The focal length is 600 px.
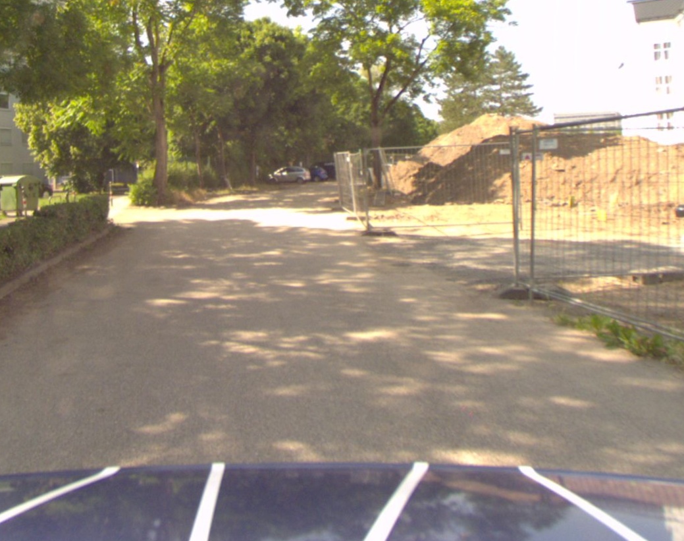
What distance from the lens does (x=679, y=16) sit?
241 ft

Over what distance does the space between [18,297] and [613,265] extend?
914cm

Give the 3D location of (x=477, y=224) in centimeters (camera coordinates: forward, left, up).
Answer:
(1638, -328, 126)

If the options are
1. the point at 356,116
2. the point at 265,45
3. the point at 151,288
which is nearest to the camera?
the point at 151,288

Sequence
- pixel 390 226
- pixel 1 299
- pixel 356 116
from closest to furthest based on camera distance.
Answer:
pixel 1 299
pixel 390 226
pixel 356 116

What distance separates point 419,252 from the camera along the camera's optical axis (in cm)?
1248

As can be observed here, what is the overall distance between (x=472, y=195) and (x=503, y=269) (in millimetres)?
12139

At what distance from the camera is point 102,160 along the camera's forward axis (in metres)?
36.2

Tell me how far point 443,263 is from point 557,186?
11.5 m

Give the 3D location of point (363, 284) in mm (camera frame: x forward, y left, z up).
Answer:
(9155, -225, -172)

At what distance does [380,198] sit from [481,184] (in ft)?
11.7

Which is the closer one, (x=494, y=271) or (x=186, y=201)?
(x=494, y=271)

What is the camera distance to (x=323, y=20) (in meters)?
25.7

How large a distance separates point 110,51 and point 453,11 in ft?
44.6

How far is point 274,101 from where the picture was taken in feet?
112

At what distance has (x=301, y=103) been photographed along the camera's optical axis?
3640 cm

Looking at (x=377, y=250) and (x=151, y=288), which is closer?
(x=151, y=288)

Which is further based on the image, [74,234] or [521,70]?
[521,70]

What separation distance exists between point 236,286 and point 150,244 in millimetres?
5233

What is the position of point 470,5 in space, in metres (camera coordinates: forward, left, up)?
(22.07, -4.62, 9.70)

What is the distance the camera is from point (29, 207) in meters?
17.9

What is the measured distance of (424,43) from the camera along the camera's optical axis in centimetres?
2325

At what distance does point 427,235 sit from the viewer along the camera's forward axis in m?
14.9
